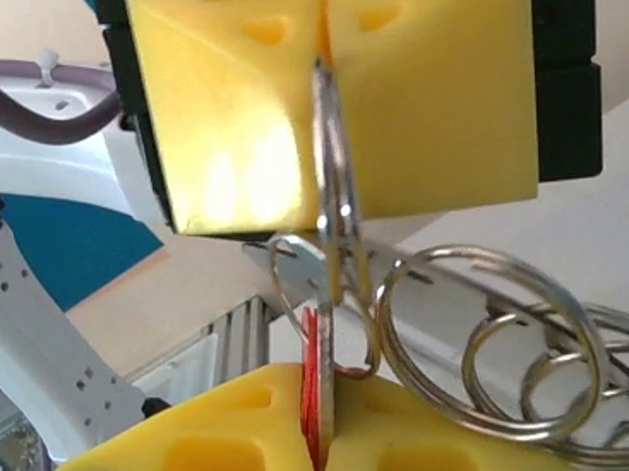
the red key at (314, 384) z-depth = 0.077 m.
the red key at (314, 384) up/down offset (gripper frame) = 0.015 m up.
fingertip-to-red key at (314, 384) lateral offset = 0.001 m left.
